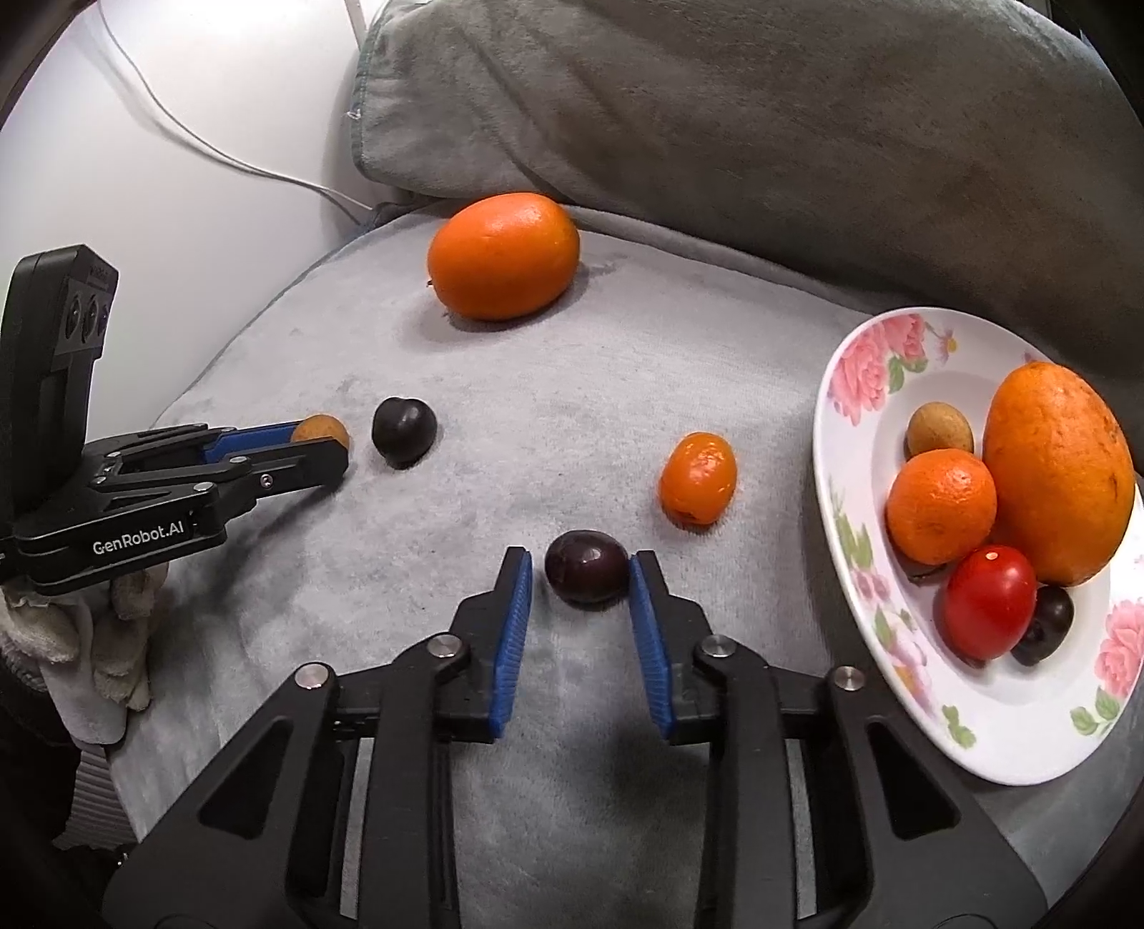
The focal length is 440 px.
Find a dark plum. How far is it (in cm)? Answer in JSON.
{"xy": [585, 562], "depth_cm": 11.5}
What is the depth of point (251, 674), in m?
0.114
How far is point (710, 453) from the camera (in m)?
0.125
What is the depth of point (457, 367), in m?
0.197
